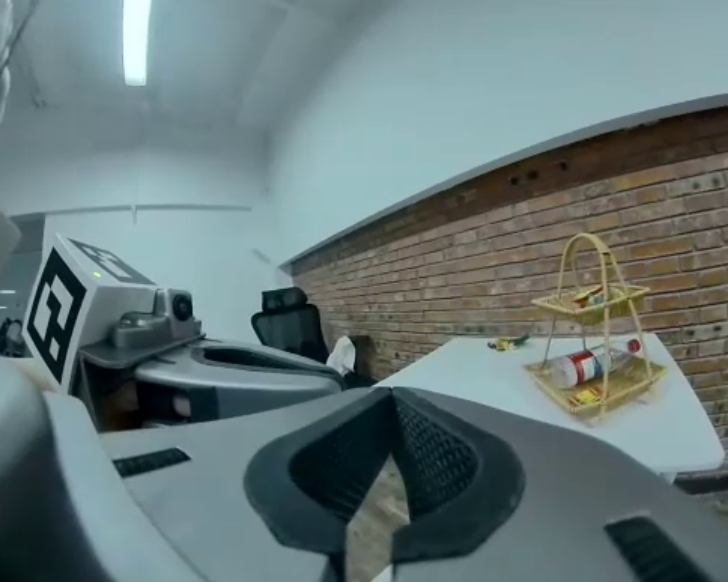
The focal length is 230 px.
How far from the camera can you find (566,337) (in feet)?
2.040

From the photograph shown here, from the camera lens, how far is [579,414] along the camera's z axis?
261 mm

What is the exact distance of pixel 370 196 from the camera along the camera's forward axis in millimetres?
1141

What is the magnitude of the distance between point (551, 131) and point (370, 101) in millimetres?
972

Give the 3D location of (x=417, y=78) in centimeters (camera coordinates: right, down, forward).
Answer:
(21.7, -97.5, 79.0)

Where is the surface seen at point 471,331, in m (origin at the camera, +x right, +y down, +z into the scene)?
(0.471, 0.184, 0.933)

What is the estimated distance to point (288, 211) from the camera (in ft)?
6.662

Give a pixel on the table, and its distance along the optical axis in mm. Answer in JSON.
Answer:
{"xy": [570, 420], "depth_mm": 286}

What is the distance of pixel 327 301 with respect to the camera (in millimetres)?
1920

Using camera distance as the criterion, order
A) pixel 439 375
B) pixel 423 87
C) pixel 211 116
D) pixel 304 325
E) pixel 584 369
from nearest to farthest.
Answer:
pixel 584 369, pixel 439 375, pixel 423 87, pixel 304 325, pixel 211 116

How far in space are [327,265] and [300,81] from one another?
1798 millimetres

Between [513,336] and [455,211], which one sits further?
[455,211]

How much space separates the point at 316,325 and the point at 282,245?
101.2cm

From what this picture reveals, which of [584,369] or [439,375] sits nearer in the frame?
[584,369]

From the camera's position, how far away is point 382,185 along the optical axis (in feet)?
3.481

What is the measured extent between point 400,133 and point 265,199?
2.032 meters

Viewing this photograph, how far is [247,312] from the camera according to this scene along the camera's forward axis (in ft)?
7.465

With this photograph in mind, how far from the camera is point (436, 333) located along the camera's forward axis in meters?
1.084
